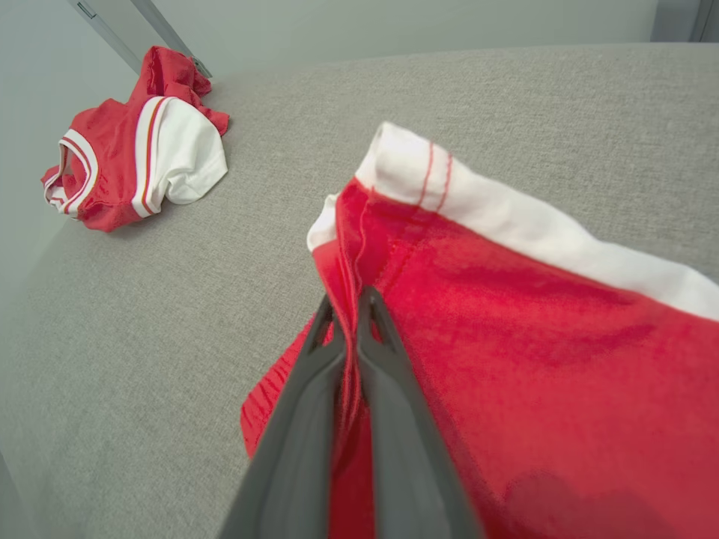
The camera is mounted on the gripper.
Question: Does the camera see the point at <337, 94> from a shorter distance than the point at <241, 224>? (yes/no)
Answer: No

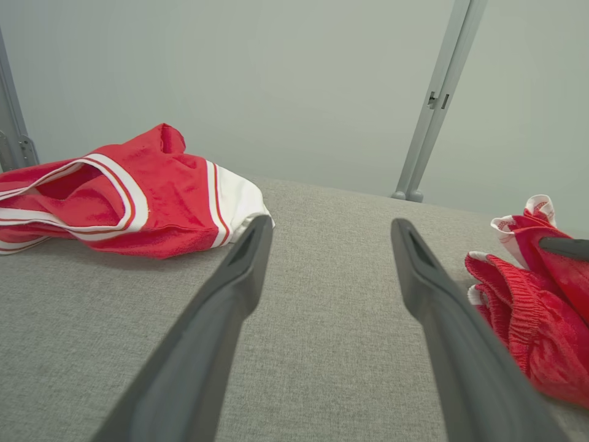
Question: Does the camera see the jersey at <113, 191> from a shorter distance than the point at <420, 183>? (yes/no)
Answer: Yes

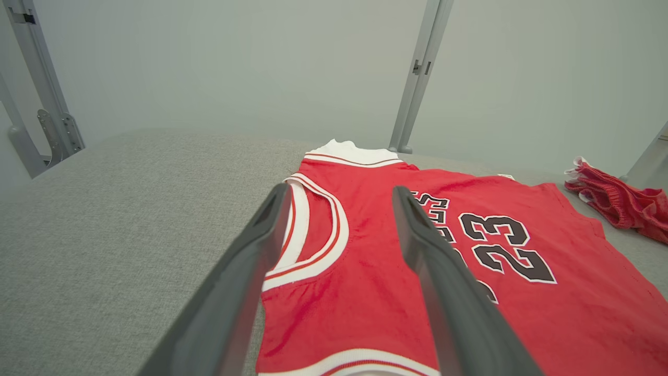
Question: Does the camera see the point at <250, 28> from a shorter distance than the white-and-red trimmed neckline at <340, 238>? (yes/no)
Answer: No

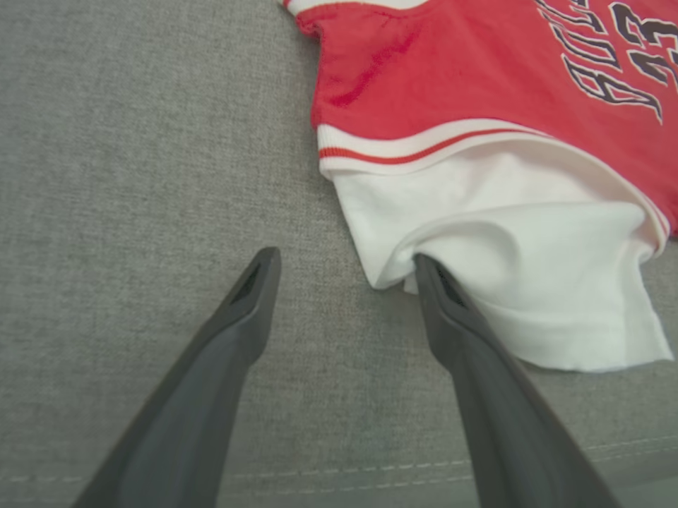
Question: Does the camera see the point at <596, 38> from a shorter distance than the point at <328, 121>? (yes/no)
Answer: No

